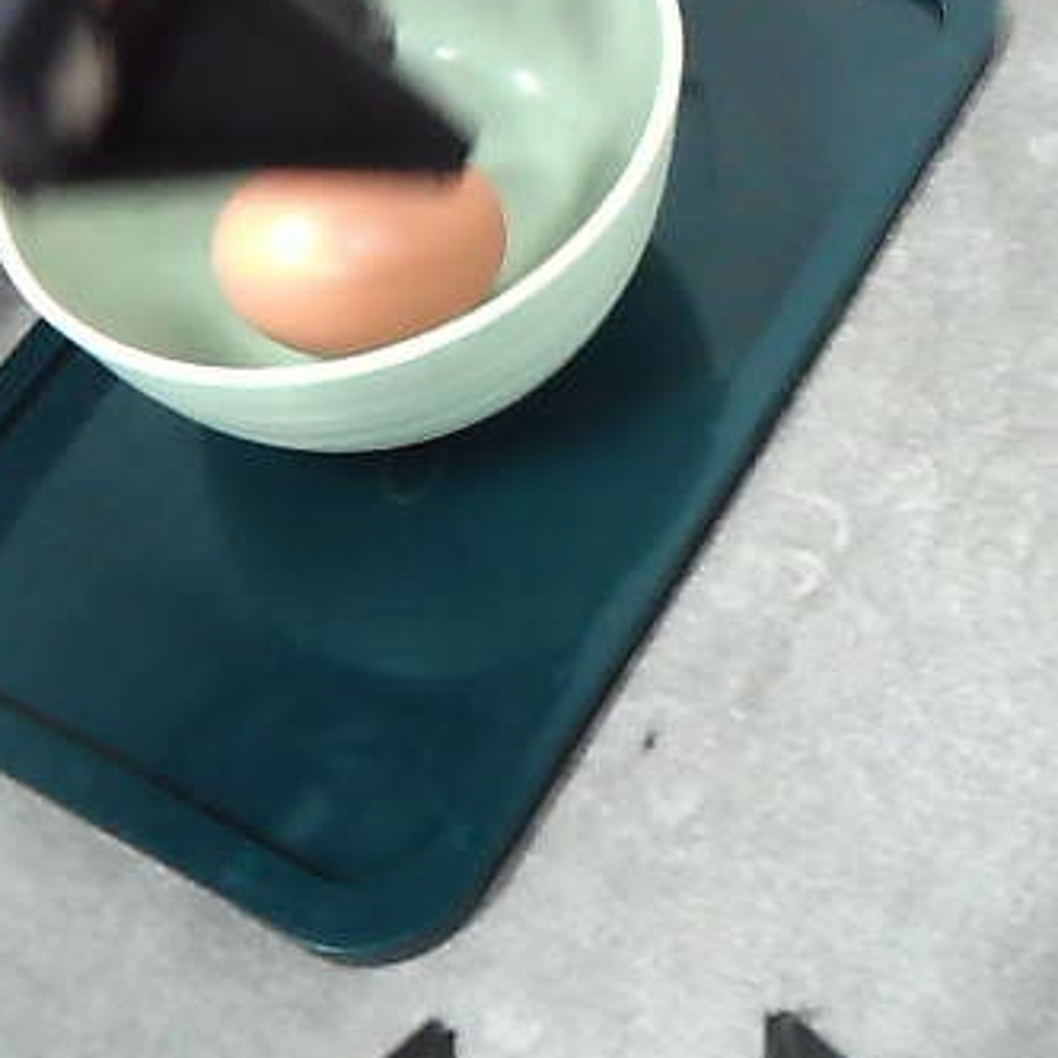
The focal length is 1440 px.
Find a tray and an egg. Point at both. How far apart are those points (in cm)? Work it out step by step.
Tray: pixel (310, 677), depth ≈ 28.7 cm
Egg: pixel (345, 262), depth ≈ 26.9 cm
Offset in the image plane ≈ 7.7 cm
Depth offset = 28.7 - 26.9 = 1.8 cm
Straight-line distance = √(offset in the image plane² + depth offset²) = √(7.7² + 1.8²) = 7.9 cm
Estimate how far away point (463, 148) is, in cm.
24.2
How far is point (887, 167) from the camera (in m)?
0.31
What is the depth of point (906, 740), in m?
0.27
